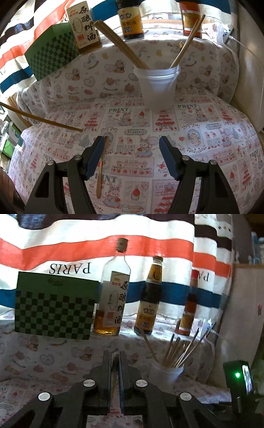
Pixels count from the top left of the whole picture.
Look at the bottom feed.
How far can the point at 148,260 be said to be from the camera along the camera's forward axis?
41.1cm

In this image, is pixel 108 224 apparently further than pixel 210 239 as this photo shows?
No

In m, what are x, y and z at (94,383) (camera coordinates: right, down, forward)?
(-0.021, 0.037, 0.077)

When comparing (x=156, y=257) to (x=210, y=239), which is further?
(x=210, y=239)

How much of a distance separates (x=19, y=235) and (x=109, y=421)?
50.9 cm

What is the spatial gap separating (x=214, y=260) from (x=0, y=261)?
27.47 inches

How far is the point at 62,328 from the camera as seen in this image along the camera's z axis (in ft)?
0.912

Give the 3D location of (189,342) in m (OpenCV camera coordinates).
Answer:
(0.205, 0.076, 0.482)

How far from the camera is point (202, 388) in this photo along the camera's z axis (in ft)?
1.443

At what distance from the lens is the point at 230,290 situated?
493 millimetres

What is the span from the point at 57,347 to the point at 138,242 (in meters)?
0.353

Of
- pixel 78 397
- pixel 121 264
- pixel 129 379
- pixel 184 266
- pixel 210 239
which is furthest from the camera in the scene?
pixel 210 239

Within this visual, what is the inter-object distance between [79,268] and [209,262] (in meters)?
0.461

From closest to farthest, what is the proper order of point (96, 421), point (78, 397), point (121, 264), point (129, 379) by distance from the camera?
point (78, 397) < point (129, 379) < point (96, 421) < point (121, 264)

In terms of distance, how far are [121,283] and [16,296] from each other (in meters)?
0.243

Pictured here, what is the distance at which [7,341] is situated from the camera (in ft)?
0.790

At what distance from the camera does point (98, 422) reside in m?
0.236

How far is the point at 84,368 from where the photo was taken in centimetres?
33.6

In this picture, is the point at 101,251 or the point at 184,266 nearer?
the point at 101,251

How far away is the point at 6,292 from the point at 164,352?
48.1cm

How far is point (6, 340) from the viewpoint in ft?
0.786

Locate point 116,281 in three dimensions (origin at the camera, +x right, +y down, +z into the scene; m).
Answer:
(-0.036, -0.095, 0.335)

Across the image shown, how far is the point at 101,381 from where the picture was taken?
0.083 meters
